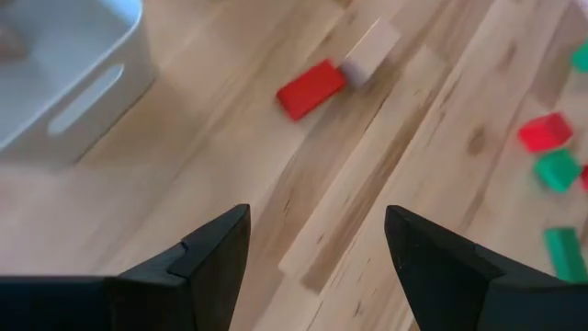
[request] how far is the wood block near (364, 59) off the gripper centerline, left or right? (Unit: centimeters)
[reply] right 5.1
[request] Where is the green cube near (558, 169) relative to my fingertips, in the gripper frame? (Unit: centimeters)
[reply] right 26.9, down 5.3, forward 20.0
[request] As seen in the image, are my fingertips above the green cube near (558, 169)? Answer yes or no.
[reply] no
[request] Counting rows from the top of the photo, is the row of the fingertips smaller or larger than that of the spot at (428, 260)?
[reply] smaller
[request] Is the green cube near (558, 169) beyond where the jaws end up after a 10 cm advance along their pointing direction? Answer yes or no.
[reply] yes
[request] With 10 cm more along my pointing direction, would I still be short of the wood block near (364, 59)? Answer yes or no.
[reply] yes
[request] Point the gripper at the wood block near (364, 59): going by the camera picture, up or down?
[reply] up
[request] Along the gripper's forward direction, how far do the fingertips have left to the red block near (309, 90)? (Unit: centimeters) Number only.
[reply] 18.1
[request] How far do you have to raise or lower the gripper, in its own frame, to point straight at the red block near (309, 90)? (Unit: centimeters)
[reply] up 3.0
